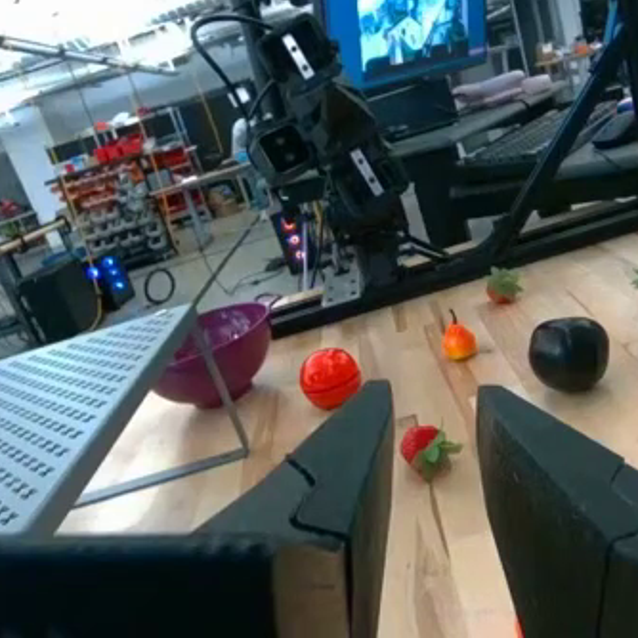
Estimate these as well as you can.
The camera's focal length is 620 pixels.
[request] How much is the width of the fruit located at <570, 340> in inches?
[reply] 2.3 inches, roughly.
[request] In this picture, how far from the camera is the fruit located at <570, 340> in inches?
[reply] Somewhere near 18.2 inches.
